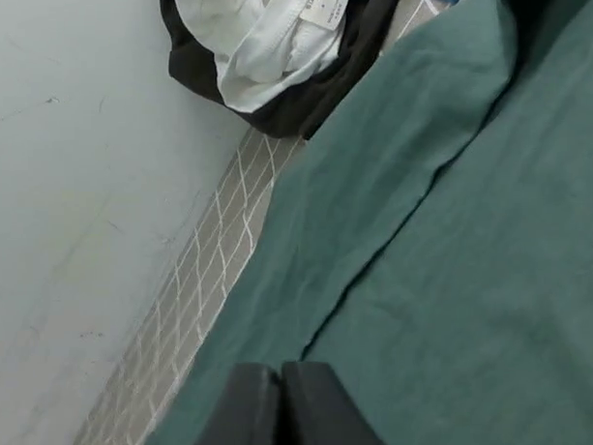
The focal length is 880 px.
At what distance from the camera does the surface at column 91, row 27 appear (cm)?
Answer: The surface at column 91, row 27 sits about 76.8 cm away.
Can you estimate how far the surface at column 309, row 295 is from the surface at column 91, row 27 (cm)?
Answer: Roughly 36.4 cm.
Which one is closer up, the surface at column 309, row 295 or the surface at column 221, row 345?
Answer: the surface at column 309, row 295
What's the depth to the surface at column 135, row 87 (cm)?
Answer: It's roughly 80.5 cm from the lens.
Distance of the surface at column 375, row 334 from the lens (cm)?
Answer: 46.7 cm from the camera.
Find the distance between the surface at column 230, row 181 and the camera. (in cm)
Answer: Roughly 82.2 cm from the viewpoint.
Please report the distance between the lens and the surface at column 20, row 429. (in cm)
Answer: 100.5 cm from the camera.
